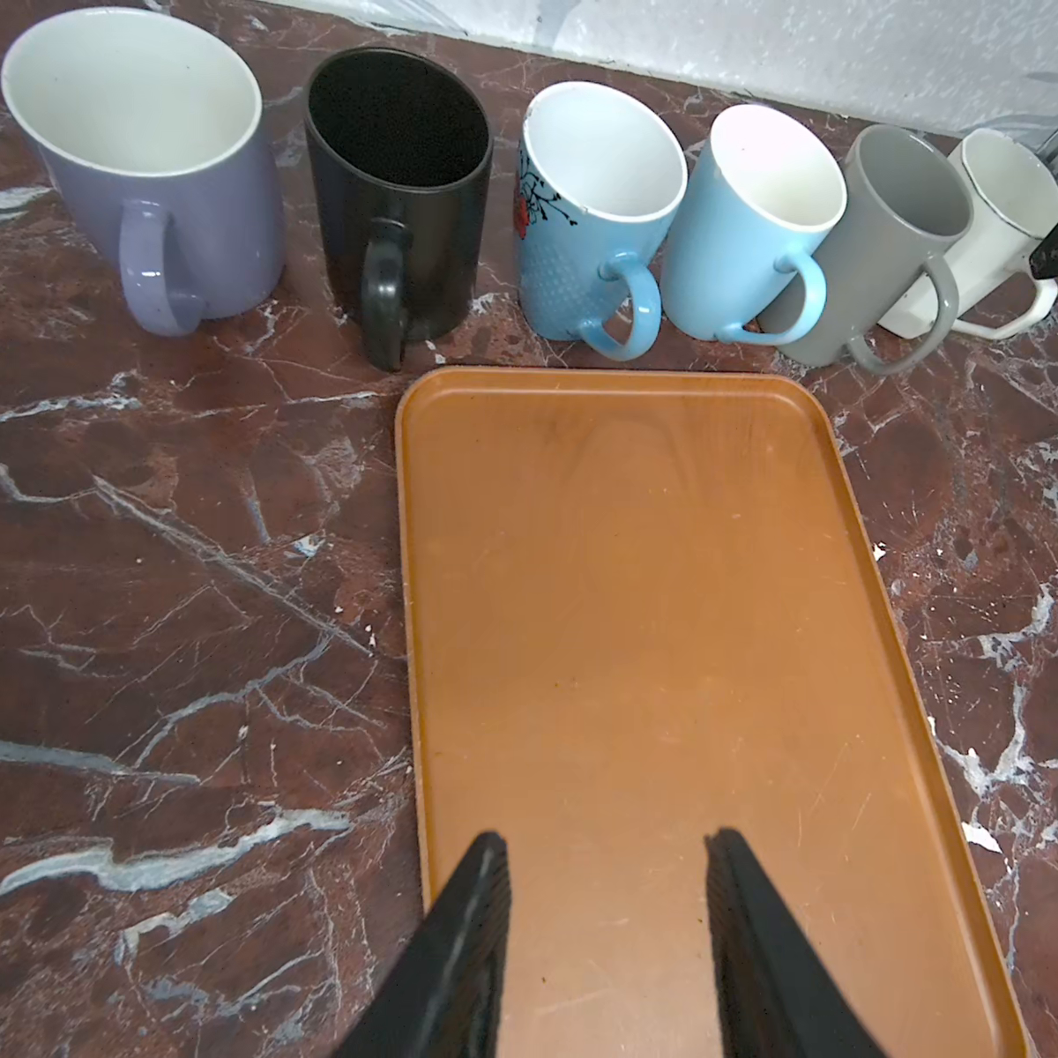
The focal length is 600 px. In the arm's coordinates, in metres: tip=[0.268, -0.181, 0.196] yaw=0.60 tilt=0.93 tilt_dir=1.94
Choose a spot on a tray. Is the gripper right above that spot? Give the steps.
Tray: at (661, 674)
Going straight down, the gripper lands at: (474, 838)
Offset right in the image ≈ 0.088 m
Offset up in the image ≈ 0.071 m
Image right, in the arm's axes = (cos(yaw), sin(yaw)) = (cos(0.60), sin(0.60)) = (0.825, 0.565)
Image up, in the arm's axes = (-sin(yaw), cos(yaw)) = (-0.565, 0.825)
Move = offset right × image right + offset up × image up = 0.088 × (0.825, 0.565) + 0.071 × (-0.565, 0.825) = (0.032, 0.108) m
Target = tip + move = (0.268, -0.181) + (0.032, 0.108) = (0.300, -0.073) m
Length of the move = √(0.032² + 0.108²) = 0.113 m
Lined up (within 0.02 m)? 0.113 ≥ 0.02, so no
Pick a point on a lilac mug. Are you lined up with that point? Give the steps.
Lilac mug: at (132, 97)
Going straight down, the gripper lands at: (474, 838)
Offset right in the image ≈ -0.183 m
Offset up in the image ≈ 0.284 m
Image right, in the arm's axes = (cos(yaw), sin(yaw)) = (cos(0.60), sin(0.60)) = (0.825, 0.565)
Image up, in the arm's axes = (-sin(yaw), cos(yaw)) = (-0.565, 0.825)
Move = offset right × image right + offset up × image up = -0.183 × (0.825, 0.565) + 0.284 × (-0.565, 0.825) = (-0.311, 0.131) m
Target = tip + move = (0.268, -0.181) + (-0.311, 0.131) = (-0.043, -0.050) m
Length of the move = √((-0.311)² + 0.131²) = 0.337 m
Lined up (within 0.02 m)? 0.337 ≥ 0.02, so no
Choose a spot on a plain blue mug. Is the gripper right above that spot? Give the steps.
Plain blue mug: at (732, 258)
Going straight down, the gripper lands at: (474, 838)
Offset right in the image ≈ 0.109 m
Offset up in the image ≈ 0.269 m
Image right, in the arm's axes = (cos(yaw), sin(yaw)) = (cos(0.60), sin(0.60)) = (0.825, 0.565)
Image up, in the arm's axes = (-sin(yaw), cos(yaw)) = (-0.565, 0.825)
Move = offset right × image right + offset up × image up = 0.109 × (0.825, 0.565) + 0.269 × (-0.565, 0.825) = (-0.062, 0.284) m
Target = tip + move = (0.268, -0.181) + (-0.062, 0.284) = (0.206, 0.103) m
Length of the move = √((-0.062)² + 0.284²) = 0.291 m
Lined up (within 0.02 m)? 0.291 ≥ 0.02, so no
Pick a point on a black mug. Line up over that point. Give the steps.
Black mug: at (397, 122)
Going straight down, the gripper lands at: (474, 838)
Offset right in the image ≈ -0.071 m
Offset up in the image ≈ 0.300 m
Image right, in the arm's axes = (cos(yaw), sin(yaw)) = (cos(0.60), sin(0.60)) = (0.825, 0.565)
Image up, in the arm's axes = (-sin(yaw), cos(yaw)) = (-0.565, 0.825)
Move = offset right × image right + offset up × image up = -0.071 × (0.825, 0.565) + 0.300 × (-0.565, 0.825) = (-0.228, 0.207) m
Target = tip + move = (0.268, -0.181) + (-0.228, 0.207) = (0.040, 0.026) m
Length of the move = √((-0.228)² + 0.207²) = 0.308 m
Lined up before the move (within 0.02 m)? 0.308 ≥ 0.02, so no
